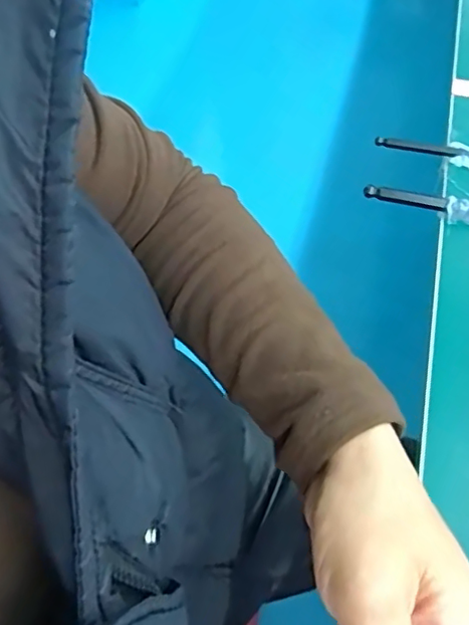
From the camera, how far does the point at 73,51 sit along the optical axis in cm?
12.2

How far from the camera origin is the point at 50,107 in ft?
0.406

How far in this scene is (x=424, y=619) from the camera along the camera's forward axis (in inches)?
7.99

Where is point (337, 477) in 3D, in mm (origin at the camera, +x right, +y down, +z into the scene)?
(42, 62, 230)

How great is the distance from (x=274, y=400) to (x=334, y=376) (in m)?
0.033

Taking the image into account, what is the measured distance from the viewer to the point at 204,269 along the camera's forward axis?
1.002 feet

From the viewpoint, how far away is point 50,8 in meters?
0.123

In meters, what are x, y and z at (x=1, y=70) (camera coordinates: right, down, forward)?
(-0.049, -0.053, 0.122)

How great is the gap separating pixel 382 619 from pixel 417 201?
0.300m

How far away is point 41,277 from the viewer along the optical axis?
13.1 centimetres

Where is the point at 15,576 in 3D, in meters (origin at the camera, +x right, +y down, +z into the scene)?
(-0.064, 0.076, 0.196)

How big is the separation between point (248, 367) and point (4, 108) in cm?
18.4

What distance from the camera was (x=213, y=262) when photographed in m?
0.303

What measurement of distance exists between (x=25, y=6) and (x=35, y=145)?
3.1cm

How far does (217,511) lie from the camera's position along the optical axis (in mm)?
407

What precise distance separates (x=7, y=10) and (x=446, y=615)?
217 millimetres

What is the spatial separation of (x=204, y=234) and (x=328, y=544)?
166mm

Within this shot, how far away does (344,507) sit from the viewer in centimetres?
21.8

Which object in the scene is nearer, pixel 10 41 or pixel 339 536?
pixel 10 41
